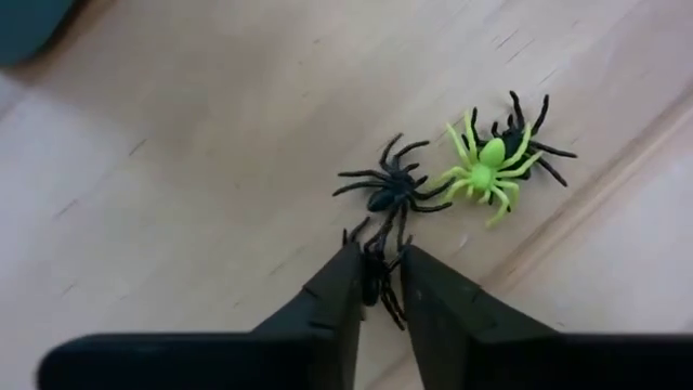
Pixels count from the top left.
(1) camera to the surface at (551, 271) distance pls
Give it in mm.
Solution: 109 mm
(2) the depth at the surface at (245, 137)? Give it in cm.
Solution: 10.6 cm
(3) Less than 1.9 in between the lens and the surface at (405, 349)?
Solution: No
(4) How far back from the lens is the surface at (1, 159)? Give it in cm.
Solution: 10.6 cm
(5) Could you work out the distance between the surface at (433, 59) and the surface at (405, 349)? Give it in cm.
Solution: 9.0 cm
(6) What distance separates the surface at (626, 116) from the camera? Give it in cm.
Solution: 10.4 cm
